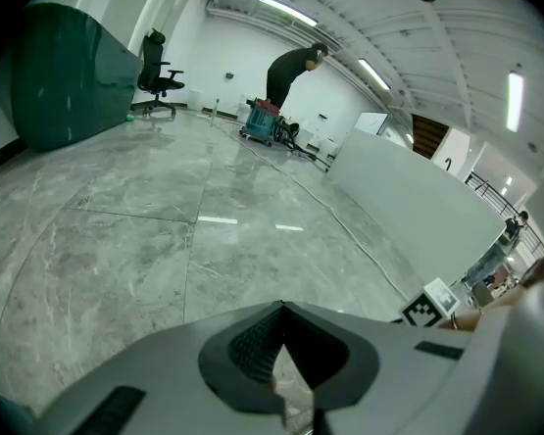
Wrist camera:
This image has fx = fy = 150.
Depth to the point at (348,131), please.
459.7 cm
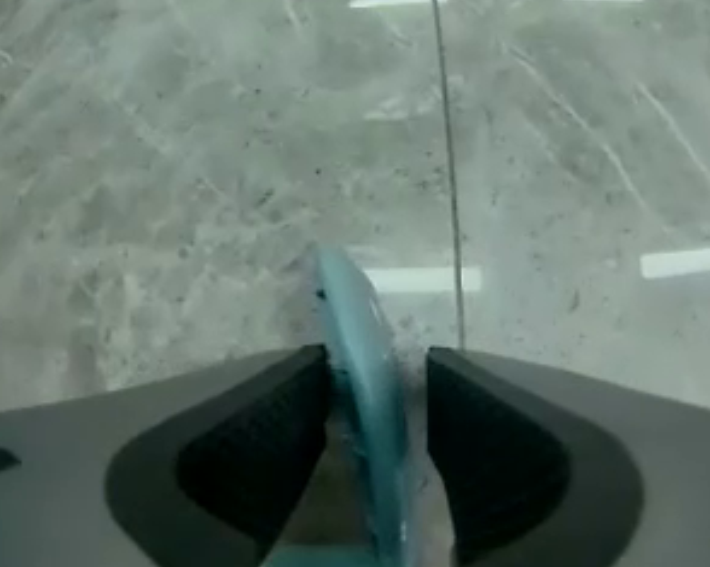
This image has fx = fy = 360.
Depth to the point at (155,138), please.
15.7 cm
